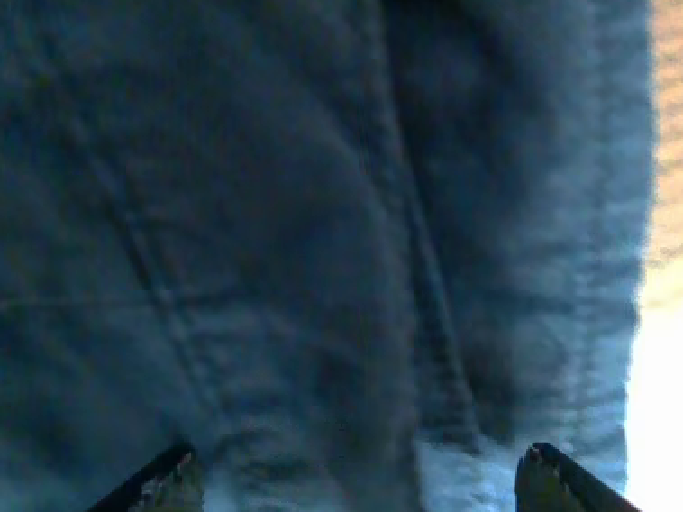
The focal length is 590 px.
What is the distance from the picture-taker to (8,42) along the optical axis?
87 millimetres

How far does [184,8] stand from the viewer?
0.086 m

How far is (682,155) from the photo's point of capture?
10.1cm

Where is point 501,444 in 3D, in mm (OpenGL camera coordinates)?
(29, -34, -105)

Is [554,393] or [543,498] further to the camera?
[554,393]

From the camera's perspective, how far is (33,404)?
0.326 ft

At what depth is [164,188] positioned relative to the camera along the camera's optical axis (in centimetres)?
9.3

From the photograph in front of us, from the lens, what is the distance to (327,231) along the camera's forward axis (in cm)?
9.4

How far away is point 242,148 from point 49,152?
0.030 m

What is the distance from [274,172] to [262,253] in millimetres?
13

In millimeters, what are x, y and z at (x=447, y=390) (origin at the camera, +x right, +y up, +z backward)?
(19, -23, -101)

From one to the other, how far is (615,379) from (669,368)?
13mm

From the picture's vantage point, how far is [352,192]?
0.305 ft

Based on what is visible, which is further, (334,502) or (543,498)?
(334,502)

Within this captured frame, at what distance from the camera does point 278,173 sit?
0.093 meters

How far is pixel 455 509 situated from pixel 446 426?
1.7 centimetres

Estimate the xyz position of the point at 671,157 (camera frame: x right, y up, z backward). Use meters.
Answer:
(0.058, 0.017, -0.101)

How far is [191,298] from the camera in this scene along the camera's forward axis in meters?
0.096

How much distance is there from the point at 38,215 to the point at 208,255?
0.027m

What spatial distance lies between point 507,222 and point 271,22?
0.158 feet
